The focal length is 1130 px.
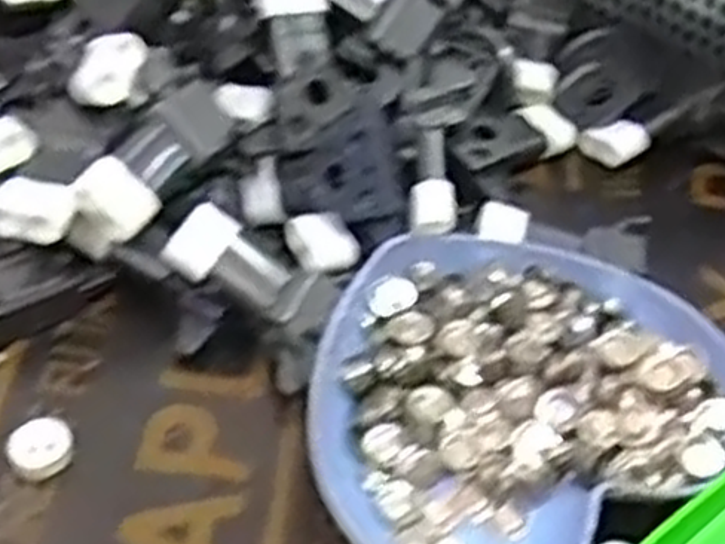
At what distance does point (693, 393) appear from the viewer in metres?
0.380

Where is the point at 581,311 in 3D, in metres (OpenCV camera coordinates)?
(0.076, 0.014, 0.388)

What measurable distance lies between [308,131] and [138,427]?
12.2 cm

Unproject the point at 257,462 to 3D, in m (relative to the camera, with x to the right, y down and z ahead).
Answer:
(-0.034, 0.062, 0.364)

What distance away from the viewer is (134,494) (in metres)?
0.355

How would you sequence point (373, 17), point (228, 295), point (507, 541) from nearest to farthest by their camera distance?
point (507, 541), point (228, 295), point (373, 17)

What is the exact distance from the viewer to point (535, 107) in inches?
18.72

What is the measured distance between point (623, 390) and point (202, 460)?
141 millimetres

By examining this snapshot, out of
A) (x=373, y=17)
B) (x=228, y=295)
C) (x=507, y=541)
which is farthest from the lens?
(x=373, y=17)

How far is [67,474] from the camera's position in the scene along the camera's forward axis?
14.19 inches

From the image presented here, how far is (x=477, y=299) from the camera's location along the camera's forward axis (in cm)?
40.1

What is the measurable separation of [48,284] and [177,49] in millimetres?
119

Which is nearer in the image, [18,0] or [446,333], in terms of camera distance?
[446,333]

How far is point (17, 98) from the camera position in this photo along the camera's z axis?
42.4cm

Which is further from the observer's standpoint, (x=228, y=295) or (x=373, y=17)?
(x=373, y=17)

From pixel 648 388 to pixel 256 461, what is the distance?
5.18 inches

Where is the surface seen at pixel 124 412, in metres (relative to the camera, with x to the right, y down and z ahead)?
(-0.080, 0.047, 0.381)

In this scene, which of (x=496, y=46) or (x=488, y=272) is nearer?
(x=488, y=272)

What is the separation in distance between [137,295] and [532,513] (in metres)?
0.161

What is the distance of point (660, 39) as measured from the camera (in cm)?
50.2

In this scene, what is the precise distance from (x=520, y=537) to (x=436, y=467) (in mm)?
34

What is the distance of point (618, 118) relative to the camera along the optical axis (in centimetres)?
47.5

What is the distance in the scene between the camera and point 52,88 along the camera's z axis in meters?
0.416
